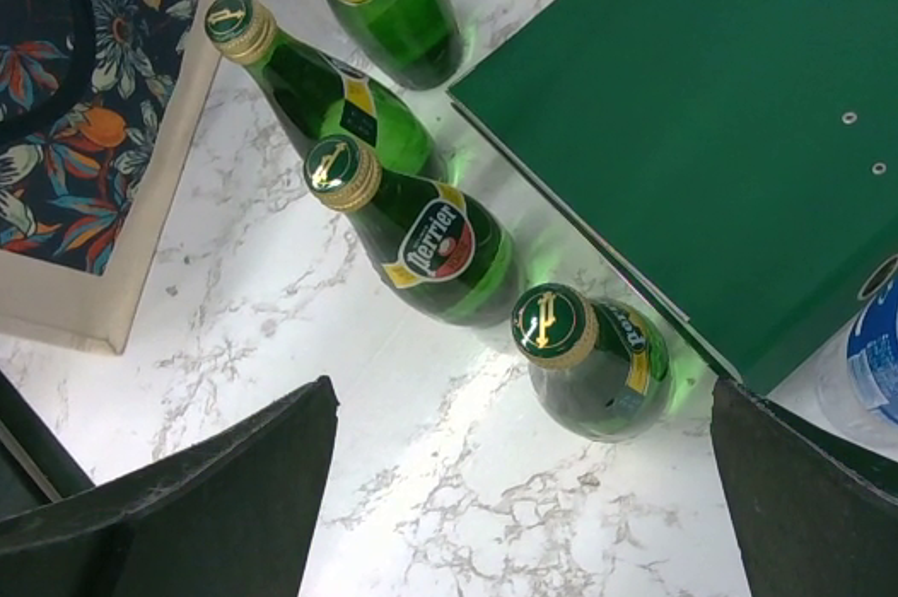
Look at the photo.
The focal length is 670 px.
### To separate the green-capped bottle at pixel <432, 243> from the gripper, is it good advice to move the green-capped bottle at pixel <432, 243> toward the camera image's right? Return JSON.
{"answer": "no"}

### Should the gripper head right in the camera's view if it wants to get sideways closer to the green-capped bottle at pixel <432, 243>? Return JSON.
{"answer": "no"}

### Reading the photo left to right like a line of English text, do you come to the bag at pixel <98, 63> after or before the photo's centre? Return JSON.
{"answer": "before"}

